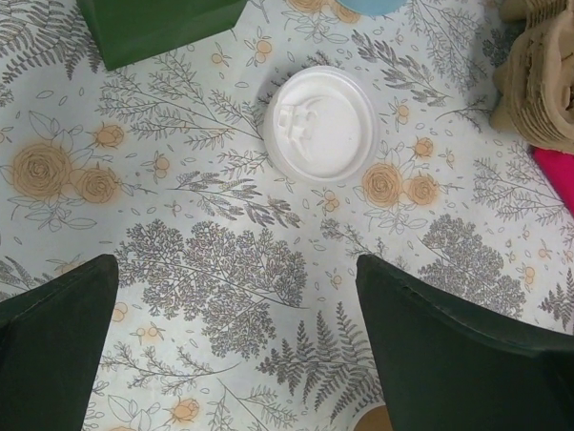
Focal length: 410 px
Question: What depth does the camera see the loose lid at, in cm?
Answer: 32.6

Question: With the gripper opened to 4 centimeters, will the loose lid fit between the fingers? Reply YES or NO.
Answer: NO

